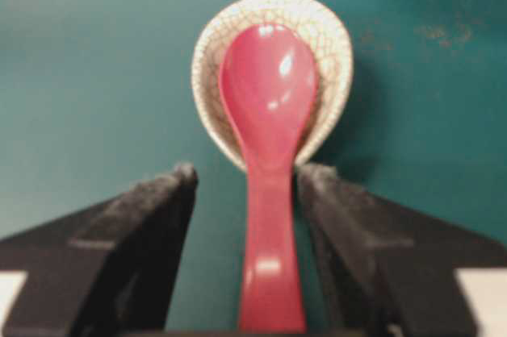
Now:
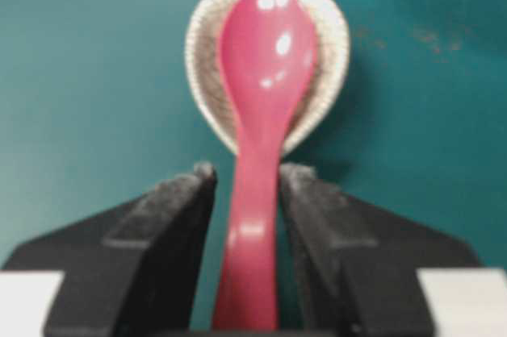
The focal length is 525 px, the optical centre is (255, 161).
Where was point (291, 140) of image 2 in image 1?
[303, 155]
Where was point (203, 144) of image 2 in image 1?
[219, 169]
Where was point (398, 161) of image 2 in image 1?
[417, 163]
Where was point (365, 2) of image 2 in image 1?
[367, 7]
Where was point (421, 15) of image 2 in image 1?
[426, 12]
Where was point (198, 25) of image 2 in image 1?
[201, 55]
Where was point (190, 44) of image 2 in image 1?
[195, 74]
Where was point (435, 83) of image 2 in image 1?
[448, 79]
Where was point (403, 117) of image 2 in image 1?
[418, 117]
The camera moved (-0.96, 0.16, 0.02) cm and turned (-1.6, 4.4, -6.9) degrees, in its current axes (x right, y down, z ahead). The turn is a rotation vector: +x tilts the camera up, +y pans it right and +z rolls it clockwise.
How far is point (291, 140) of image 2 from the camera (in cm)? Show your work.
Match in image 1: (303, 155)
Lens distortion: small
With the camera's turn undone = (303, 155) rotated by (1.6, -4.4, 6.9) degrees = (264, 144)
Shift in x = 264 - 291 = -27 px
Pixels from centre = 264 - 255 = 9 px
Depth = (focal length × move right - pixels from centre × move ahead) / shift = (525 × (-0.96) - 9 × 0.02) / (-27) = (-504 - 0.18) / (-27) = -504.18 / (-27) = 18.7 cm
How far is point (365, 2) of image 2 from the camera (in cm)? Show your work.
Match in image 1: (367, 7)
Lens distortion: small
With the camera's turn undone = (367, 7) rotated by (1.6, -4.4, 6.9) degrees = (345, 5)
Shift in x = 345 - 365 = -20 px
Pixels from centre = 345 - 255 = 90 px
Depth = (focal length × move right - pixels from centre × move ahead) / shift = (525 × (-0.96) - 90 × 0.02) / (-20) = (-504 - 1.8) / (-20) = -505.8 / (-20) = 25.3 cm
